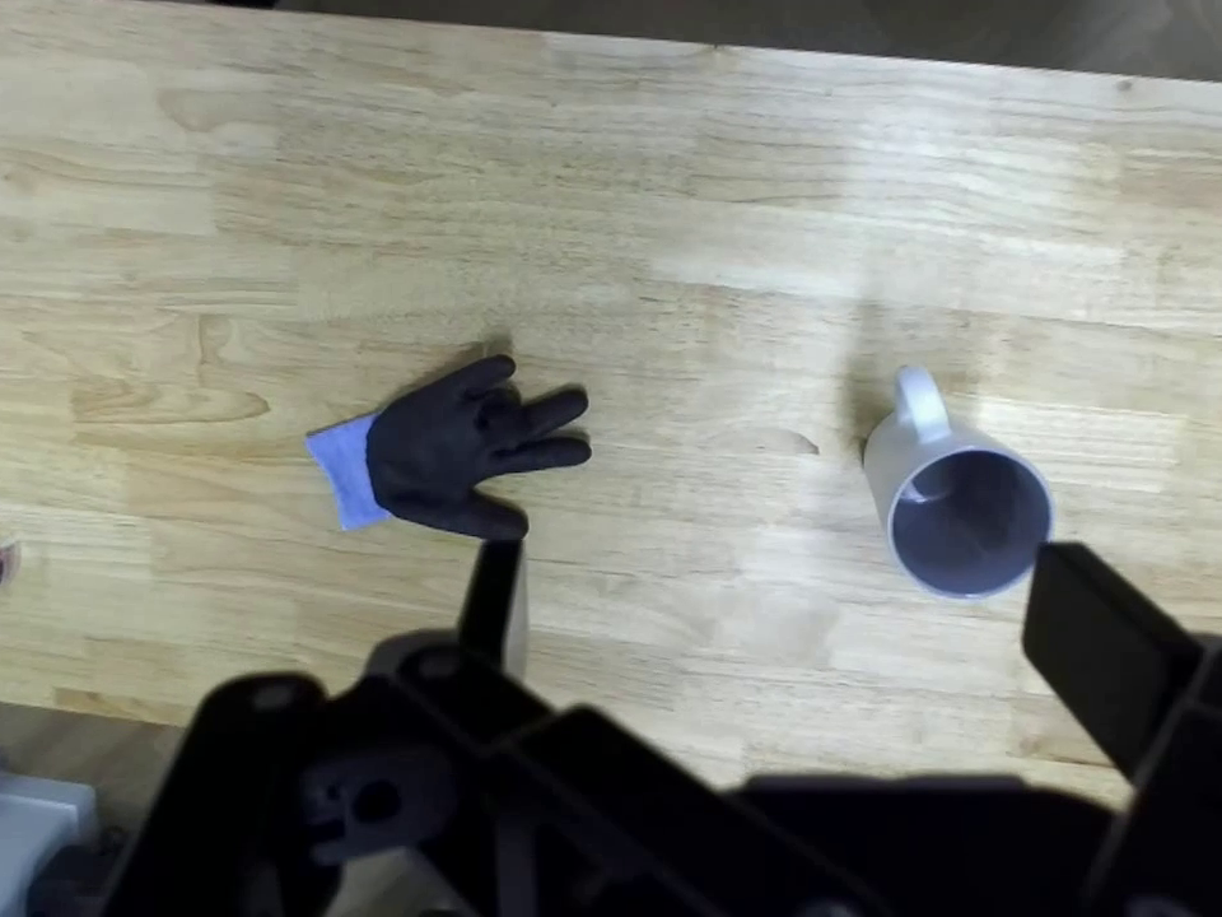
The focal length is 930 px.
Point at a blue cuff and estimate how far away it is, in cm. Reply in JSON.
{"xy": [332, 443], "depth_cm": 63.8}
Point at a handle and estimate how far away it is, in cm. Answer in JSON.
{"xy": [922, 412], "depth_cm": 48.8}
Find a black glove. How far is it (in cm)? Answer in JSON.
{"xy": [457, 434], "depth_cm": 61.2}
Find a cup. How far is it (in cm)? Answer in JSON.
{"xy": [961, 494], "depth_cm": 59.1}
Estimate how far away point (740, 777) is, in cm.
69.0
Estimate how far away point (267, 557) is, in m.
0.68
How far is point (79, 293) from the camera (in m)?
0.63
